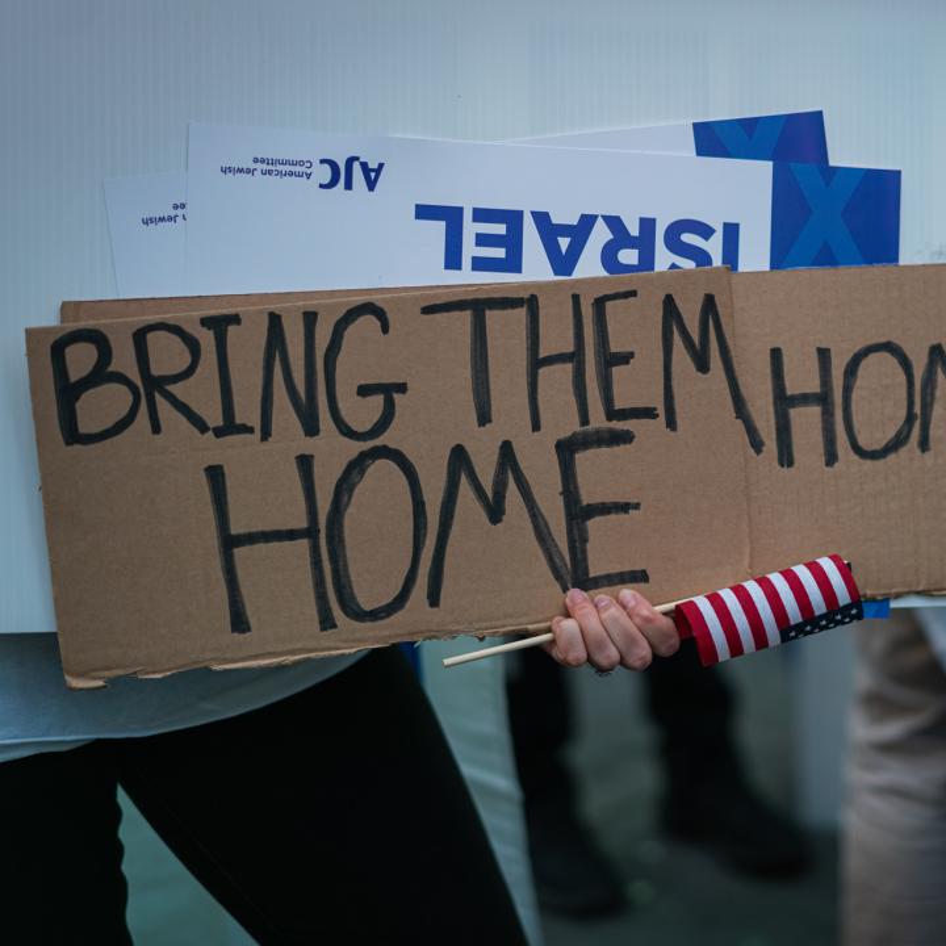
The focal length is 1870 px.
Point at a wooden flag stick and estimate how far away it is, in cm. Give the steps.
Position in the image: (531, 640)
Edge pixels: (444, 661), (686, 598)
Size in pixels = sqrt((686 - 444)**2 + (661 - 598)**2) = 250 px
Actual size ~ 15.0 cm
Depth = focal length * actual size / size in pixels = 1870 * 15.0 / 250 = 112.2 cm
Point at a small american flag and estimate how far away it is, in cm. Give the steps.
Position in the image: (770, 610)
Edge pixels: (681, 635), (857, 586)
Size in pixels = sqrt((857 - 681)**2 + (635 - 586)**2) = 183 px
Actual size ~ 10.8 cm
Depth = focal length * actual size / size in pixels = 1870 * 10.8 / 183 = 110.4 cm
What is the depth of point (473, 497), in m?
1.117
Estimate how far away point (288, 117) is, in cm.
113.1
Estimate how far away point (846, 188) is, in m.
1.149
